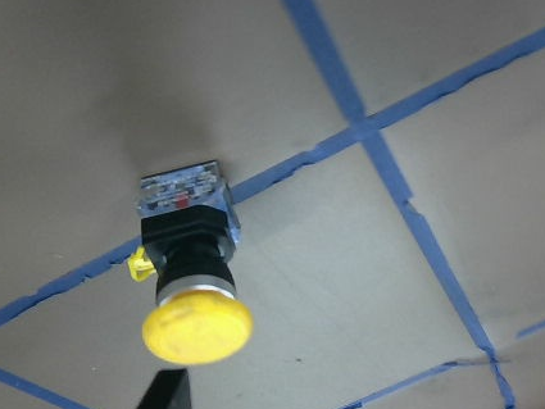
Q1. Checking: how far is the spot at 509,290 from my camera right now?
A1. Looks like 36.5 centimetres.

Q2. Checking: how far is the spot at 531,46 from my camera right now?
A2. Looks like 23.5 centimetres.

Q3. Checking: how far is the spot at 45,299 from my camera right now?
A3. Looks like 29.9 centimetres.

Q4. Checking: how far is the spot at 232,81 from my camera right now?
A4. Looks like 22.7 centimetres.

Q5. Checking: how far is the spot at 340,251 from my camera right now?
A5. Looks like 31.0 centimetres.

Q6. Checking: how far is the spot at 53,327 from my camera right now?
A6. Looks like 31.5 centimetres.

